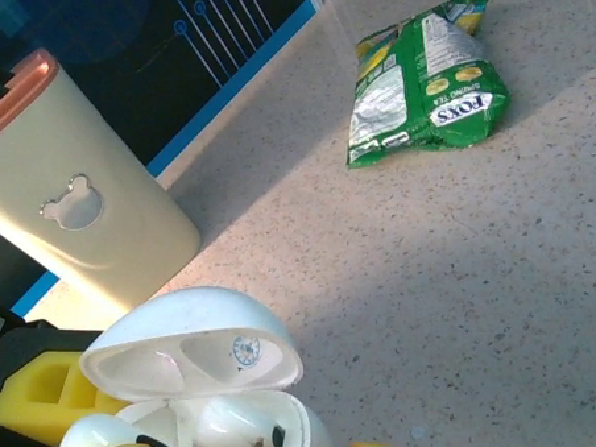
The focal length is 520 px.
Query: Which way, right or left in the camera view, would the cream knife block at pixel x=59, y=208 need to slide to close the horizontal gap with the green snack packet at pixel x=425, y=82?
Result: right
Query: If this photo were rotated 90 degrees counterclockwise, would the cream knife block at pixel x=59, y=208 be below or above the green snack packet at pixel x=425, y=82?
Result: below
